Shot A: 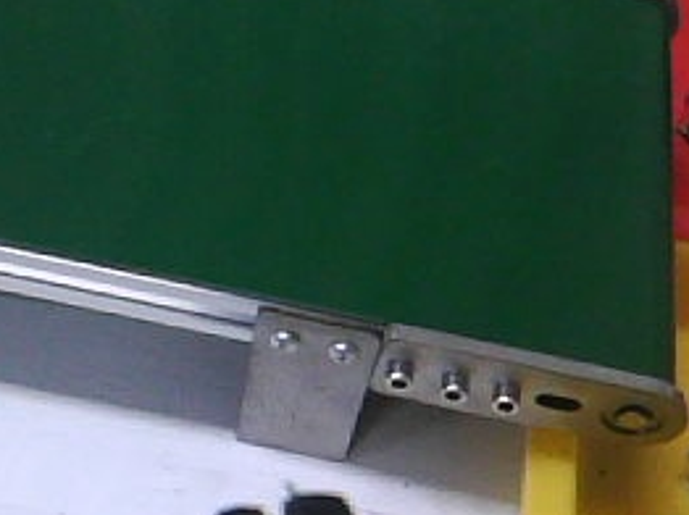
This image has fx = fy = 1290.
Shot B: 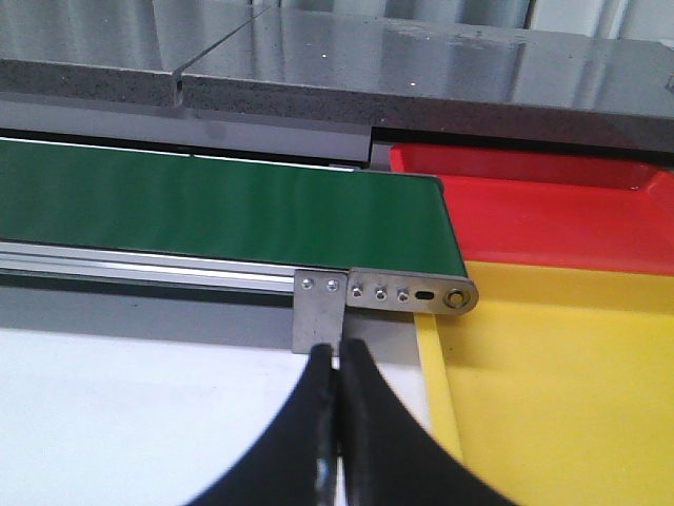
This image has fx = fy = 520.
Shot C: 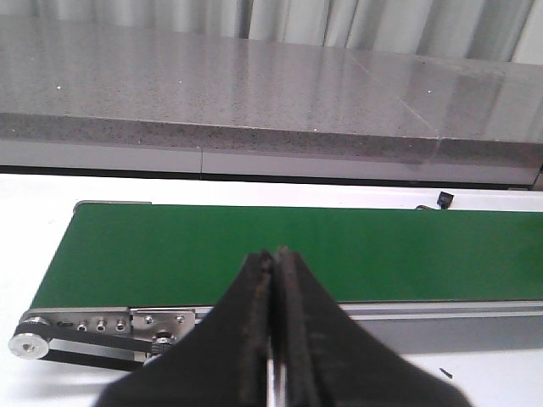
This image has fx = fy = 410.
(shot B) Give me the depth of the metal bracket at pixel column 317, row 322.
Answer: That's 13.3in.
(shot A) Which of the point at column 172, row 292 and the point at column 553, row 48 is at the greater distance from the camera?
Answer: It would be the point at column 553, row 48.
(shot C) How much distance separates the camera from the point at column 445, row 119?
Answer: 29.4in or so.
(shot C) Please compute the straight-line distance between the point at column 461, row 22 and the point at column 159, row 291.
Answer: Estimated: 50.3in.
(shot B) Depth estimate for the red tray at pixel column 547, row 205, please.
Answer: Its depth is about 22.5in.
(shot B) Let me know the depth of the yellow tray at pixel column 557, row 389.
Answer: The yellow tray at pixel column 557, row 389 sits about 13.3in away.
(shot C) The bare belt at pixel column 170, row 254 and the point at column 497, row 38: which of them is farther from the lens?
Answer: The point at column 497, row 38 is farther.
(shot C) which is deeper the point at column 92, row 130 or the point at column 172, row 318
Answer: The point at column 92, row 130 is the farther one.
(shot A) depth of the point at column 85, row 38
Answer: Roughly 15.0in from the viewpoint.
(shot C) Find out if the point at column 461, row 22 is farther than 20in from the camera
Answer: Yep
